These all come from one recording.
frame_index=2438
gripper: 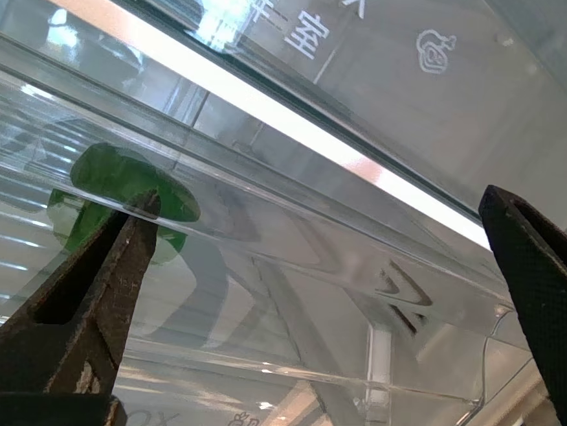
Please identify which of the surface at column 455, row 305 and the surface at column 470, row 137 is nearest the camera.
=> surface at column 470, row 137
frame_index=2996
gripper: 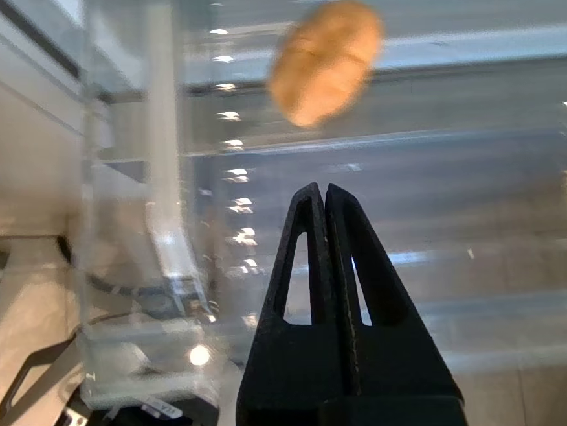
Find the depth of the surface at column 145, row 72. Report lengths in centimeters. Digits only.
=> 30.6
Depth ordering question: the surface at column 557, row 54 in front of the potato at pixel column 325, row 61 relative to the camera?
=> no
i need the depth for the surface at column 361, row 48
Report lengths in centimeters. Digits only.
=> 30.0
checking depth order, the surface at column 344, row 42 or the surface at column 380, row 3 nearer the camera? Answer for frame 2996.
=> surface at column 344, row 42
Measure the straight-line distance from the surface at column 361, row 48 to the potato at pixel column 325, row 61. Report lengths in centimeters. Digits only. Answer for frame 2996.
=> 2.7
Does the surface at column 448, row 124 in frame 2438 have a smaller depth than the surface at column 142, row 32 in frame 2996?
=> yes
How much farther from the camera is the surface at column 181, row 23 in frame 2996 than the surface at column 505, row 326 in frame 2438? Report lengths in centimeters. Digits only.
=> 5.4
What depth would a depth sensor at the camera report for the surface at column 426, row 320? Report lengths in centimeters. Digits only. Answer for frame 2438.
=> 31.1
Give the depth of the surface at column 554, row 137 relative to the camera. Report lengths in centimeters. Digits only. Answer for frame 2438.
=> 26.3
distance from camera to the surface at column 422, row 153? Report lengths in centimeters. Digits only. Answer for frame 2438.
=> 25.9
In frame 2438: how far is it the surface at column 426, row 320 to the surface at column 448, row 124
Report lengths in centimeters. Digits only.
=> 14.7
